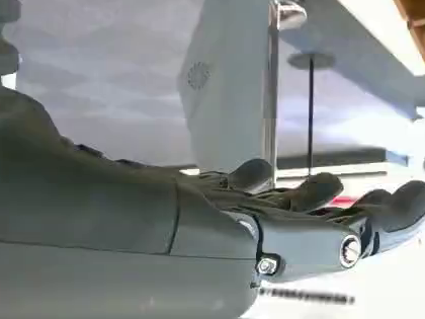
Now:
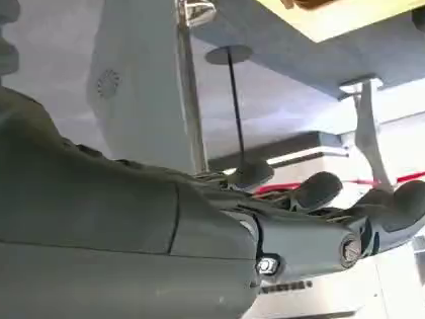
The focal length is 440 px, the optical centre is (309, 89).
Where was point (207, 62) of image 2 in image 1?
[290, 65]
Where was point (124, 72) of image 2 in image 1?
[216, 67]
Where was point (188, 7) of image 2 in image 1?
[281, 10]
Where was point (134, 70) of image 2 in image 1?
[224, 66]
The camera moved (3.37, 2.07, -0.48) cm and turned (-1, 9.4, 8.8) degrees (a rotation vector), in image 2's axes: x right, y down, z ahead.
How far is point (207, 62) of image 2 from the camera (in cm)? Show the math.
Match in image 1: (290, 65)
Lens distortion: small
With the camera's turn undone = (290, 65) rotated by (1, -9.4, -8.8) degrees = (213, 66)
Parallax in x = 213 − 207 = 6 px, too small to triangulate
Depth by eye ≈ 262.9 cm
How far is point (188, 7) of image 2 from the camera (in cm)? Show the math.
Match in image 1: (281, 10)
Lens distortion: small
With the camera's turn undone = (281, 10) rotated by (1, -9.4, -8.8) degrees = (194, 11)
Parallax in x = 194 − 188 = 6 px, too small to triangulate
Depth by eye ≈ 196.3 cm
